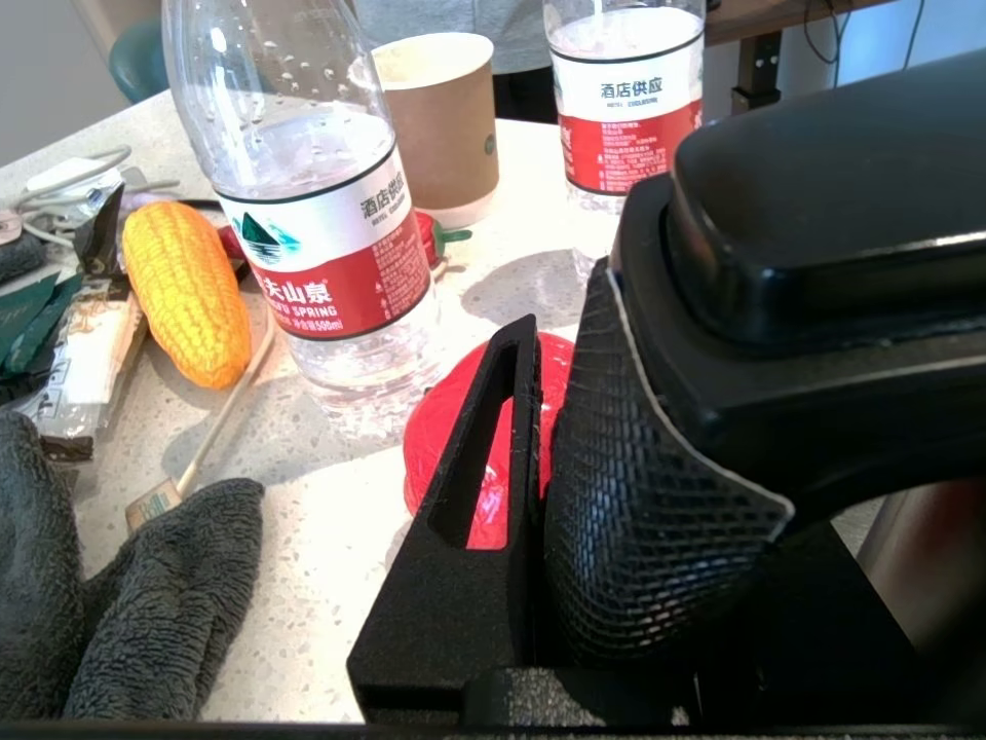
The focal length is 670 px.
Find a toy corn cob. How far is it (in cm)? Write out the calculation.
Pixel: (186, 292)
Edges: (143, 312), (236, 274)
Size in pixels = √((236 − 143)² + (312 − 274)²) = 100 px
Physical size ≈ 4.7 cm
Depth = focal length × physical size ÷ size in pixels = 670 × 4.7 ÷ 100 = 31.5 cm
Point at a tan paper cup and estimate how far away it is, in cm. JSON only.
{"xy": [444, 123], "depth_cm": 36.5}
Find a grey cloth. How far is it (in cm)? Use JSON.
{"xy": [37, 596], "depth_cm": 21.0}
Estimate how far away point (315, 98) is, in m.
0.200
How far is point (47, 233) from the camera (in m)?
0.429
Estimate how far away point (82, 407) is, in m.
0.285
